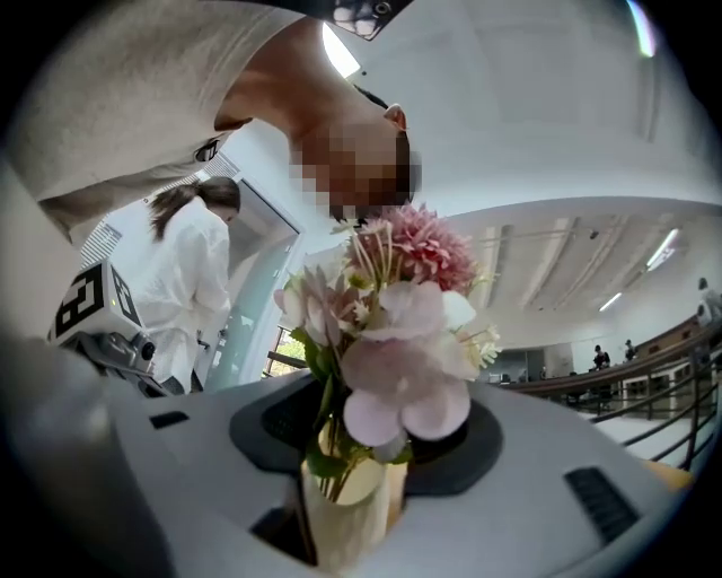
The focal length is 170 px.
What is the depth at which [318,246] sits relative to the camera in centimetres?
181.7

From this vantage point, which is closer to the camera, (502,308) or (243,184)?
(243,184)

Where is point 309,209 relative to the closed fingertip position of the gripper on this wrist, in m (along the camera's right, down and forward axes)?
(-0.638, -1.009, 1.828)

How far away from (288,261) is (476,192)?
5.904ft

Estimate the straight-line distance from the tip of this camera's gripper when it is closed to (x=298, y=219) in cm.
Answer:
201.1

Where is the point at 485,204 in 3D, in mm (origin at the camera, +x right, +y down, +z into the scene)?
(869, -581, 978)

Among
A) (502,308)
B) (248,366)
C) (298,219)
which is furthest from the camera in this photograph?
(502,308)

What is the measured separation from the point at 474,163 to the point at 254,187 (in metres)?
2.161

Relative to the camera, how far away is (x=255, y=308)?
1.503 m

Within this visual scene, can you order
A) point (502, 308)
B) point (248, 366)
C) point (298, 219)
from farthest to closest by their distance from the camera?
point (502, 308)
point (298, 219)
point (248, 366)

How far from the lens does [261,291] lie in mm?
1585

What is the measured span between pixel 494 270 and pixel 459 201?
2730 mm

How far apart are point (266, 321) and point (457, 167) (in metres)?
2.310

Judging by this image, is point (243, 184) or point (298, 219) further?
point (298, 219)

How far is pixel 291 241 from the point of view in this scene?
177.1cm

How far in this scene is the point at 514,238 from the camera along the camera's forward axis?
2191 mm

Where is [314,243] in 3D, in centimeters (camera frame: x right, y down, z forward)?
(-55.9, -51.2, 190.6)

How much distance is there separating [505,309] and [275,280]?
533.6 centimetres

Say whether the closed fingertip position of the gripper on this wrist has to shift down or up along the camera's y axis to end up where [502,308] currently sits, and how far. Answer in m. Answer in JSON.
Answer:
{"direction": "down", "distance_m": 0.537}

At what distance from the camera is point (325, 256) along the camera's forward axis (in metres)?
1.813

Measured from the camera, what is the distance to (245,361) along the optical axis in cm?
123.7

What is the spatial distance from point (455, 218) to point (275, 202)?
1.694 m

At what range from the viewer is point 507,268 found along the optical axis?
2798mm

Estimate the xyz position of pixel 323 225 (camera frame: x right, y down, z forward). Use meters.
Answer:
(-0.487, -0.775, 2.026)

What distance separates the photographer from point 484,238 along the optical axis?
2427mm
